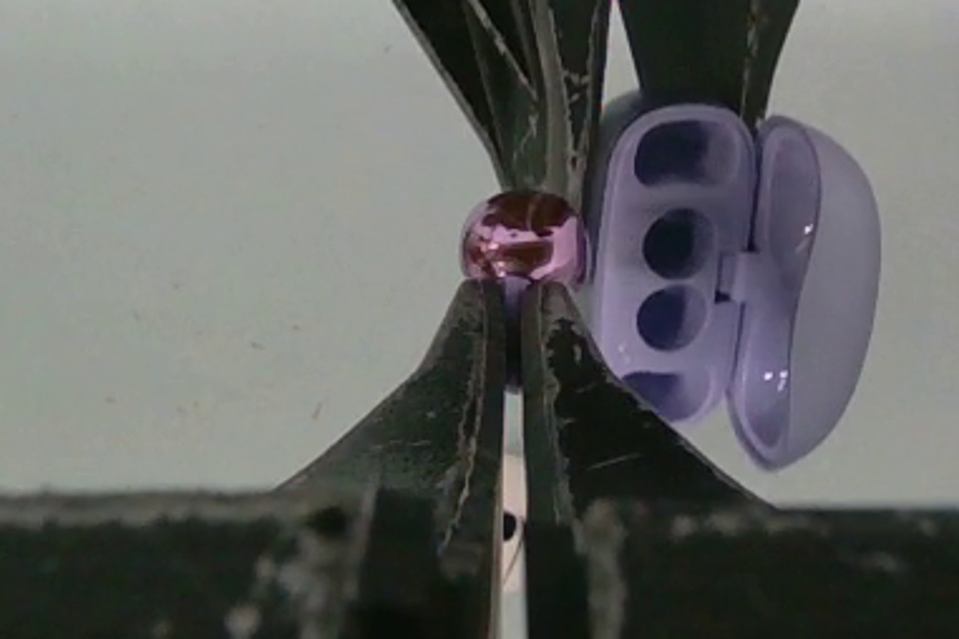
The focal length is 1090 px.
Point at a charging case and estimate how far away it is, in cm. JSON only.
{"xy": [731, 210], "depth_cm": 18.8}
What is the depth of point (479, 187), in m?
0.48
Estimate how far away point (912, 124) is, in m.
0.52
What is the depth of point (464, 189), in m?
0.48
